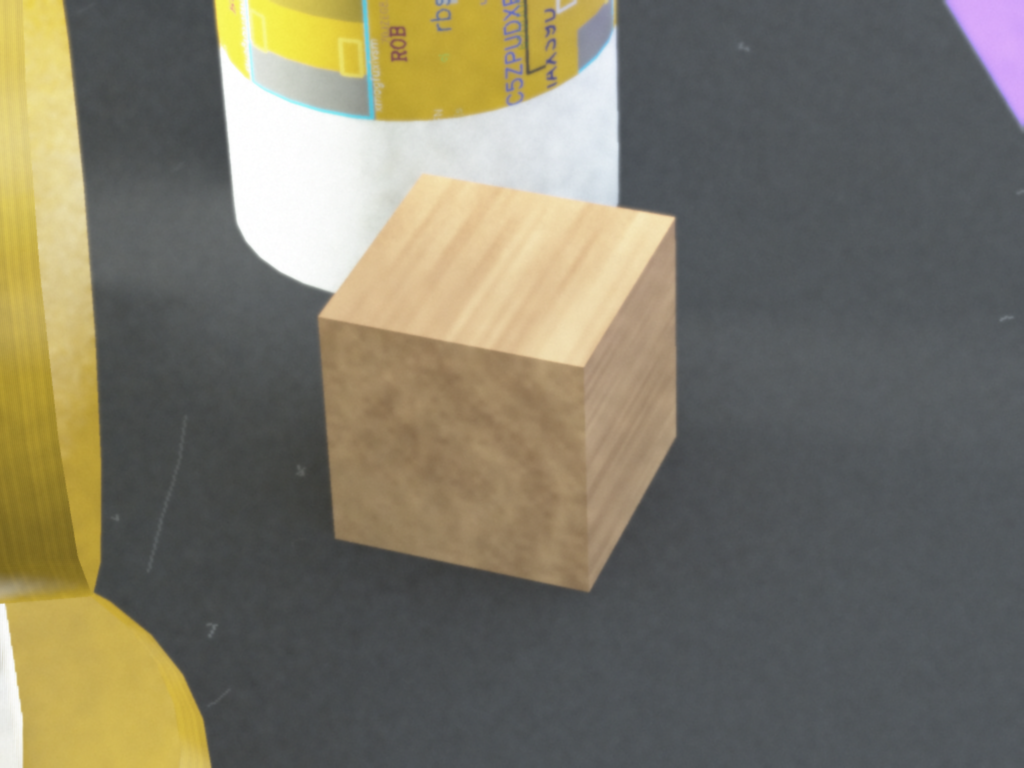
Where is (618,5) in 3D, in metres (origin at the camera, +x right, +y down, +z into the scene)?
(0.023, -0.082, 0.742)

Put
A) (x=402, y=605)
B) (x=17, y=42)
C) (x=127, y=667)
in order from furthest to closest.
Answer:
(x=402, y=605) → (x=127, y=667) → (x=17, y=42)

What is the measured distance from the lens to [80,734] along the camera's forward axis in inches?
19.74

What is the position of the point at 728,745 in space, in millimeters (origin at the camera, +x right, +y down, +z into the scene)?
(34, 57, 547)

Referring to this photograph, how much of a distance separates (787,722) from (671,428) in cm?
7.7

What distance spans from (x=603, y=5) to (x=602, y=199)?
42 mm

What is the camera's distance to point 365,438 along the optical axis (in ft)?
1.90

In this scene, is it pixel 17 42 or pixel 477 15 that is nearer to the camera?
pixel 17 42

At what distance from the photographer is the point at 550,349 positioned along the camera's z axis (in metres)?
0.56

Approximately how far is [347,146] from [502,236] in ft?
0.20

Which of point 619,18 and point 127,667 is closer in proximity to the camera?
point 127,667

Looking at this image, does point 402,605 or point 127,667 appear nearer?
point 127,667

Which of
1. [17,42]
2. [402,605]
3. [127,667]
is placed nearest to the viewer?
[17,42]

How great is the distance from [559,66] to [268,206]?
0.210ft

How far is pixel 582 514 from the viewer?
57.0cm

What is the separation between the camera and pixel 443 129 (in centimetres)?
63.0

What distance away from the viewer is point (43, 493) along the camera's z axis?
412 millimetres

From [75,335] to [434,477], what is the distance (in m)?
0.14

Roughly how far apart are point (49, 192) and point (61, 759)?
108mm

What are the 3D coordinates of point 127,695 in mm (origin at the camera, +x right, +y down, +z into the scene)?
(-57, 46, 508)

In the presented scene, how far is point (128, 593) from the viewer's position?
583mm

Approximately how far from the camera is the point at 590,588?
580 millimetres

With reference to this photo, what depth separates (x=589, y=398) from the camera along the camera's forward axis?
559mm
